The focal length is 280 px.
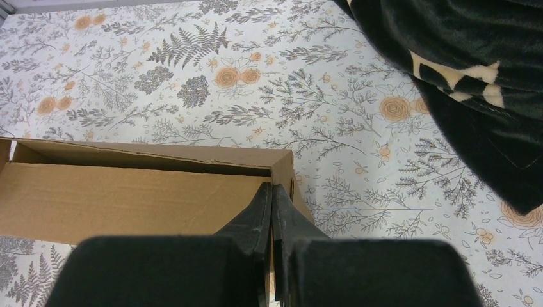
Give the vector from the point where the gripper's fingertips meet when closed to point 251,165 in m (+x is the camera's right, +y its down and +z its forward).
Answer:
(-0.013, -0.013, 0.022)

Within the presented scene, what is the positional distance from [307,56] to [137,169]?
0.326 m

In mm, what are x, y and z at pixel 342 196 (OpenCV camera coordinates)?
(86, 50, 352)

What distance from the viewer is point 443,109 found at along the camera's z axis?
35.5 cm

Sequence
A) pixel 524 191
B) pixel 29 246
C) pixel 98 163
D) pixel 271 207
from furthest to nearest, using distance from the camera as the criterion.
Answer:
pixel 29 246
pixel 524 191
pixel 98 163
pixel 271 207

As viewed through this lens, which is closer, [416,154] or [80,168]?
[80,168]

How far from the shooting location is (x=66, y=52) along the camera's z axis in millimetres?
562

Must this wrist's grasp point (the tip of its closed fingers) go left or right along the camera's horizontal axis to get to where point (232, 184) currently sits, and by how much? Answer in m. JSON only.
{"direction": "left", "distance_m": 0.027}

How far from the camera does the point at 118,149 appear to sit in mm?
217

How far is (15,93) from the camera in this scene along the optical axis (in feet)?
1.802

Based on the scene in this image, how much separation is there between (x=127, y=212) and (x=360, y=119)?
1.002 ft

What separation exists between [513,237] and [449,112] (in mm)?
158

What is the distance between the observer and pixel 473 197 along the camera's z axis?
320 mm

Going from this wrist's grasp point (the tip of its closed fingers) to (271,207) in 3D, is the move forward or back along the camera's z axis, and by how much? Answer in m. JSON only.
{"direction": "back", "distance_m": 0.040}

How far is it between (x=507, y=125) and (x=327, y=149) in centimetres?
21.2

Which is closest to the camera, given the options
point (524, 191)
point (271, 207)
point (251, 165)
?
point (271, 207)

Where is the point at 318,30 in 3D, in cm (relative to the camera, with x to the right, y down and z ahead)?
(7.3, -20.7, 45.2)

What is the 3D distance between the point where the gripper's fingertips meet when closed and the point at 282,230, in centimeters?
6.5

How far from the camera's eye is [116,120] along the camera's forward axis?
470 mm

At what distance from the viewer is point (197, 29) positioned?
50.9cm

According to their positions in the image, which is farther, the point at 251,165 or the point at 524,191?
the point at 524,191

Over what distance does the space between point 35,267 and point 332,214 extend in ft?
1.432

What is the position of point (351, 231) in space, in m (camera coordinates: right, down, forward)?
(0.093, 0.090, 0.335)

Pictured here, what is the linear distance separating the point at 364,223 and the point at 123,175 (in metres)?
0.265

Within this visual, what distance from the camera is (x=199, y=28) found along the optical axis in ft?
1.671

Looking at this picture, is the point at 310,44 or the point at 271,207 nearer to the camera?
the point at 271,207

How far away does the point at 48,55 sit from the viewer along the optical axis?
57.0 centimetres
